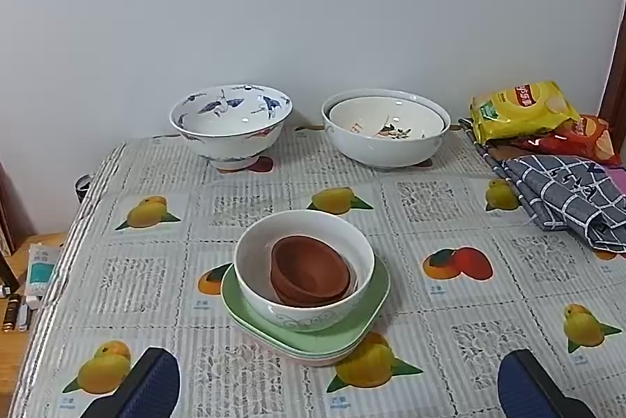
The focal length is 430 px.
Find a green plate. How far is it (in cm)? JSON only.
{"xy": [332, 341], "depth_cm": 35.1}
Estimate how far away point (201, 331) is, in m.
0.394
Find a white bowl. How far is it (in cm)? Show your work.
Location: (344, 237)
Edge pixels: (234, 270), (372, 270)
Span in the image = 372 − 234 = 138 px
Real span ≈ 12.1 cm
Depth = focal length × real span ÷ span in the image = 430 × 12.1 ÷ 138 = 37.7 cm
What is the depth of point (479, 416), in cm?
33.5
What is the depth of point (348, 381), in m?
0.361
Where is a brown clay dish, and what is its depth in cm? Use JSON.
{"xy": [309, 275], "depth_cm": 38.3}
